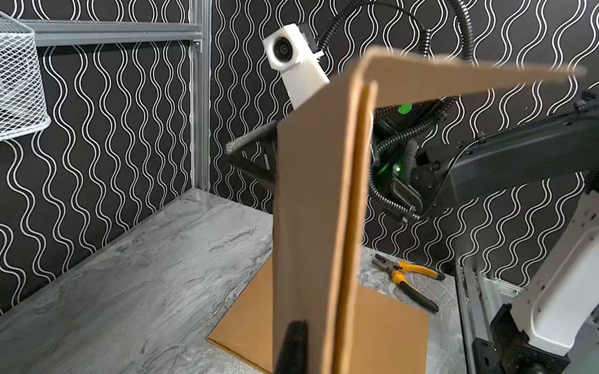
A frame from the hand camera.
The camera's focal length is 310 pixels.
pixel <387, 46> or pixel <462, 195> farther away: pixel <387, 46>
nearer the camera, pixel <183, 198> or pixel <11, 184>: pixel <11, 184>
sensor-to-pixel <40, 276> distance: 587 mm
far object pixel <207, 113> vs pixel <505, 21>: pixel <207, 113>
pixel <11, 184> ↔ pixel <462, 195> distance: 654 mm
